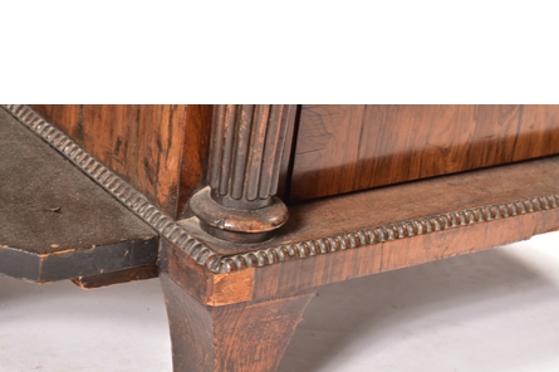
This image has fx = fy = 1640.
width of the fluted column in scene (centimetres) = 5
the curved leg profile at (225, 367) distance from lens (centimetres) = 130
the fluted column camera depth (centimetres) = 124
